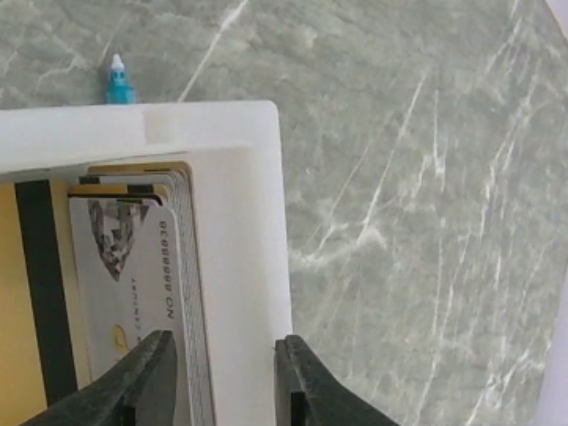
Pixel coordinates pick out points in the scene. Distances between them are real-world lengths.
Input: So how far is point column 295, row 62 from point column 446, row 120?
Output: around 4.8 inches
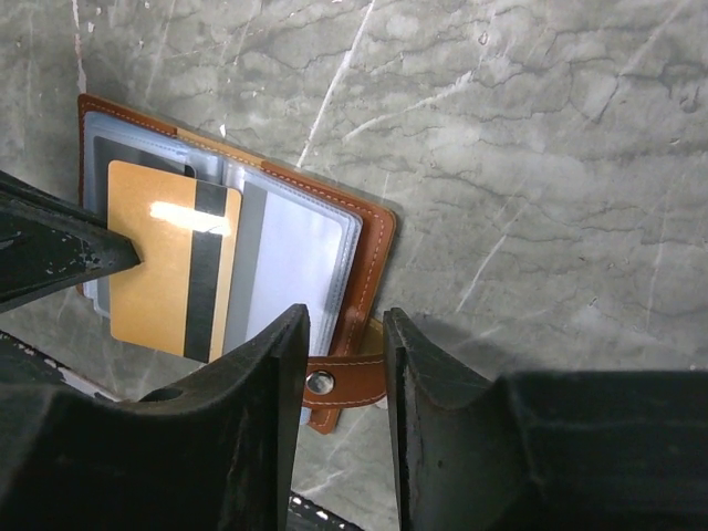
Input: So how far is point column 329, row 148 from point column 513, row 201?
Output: around 2.6 inches
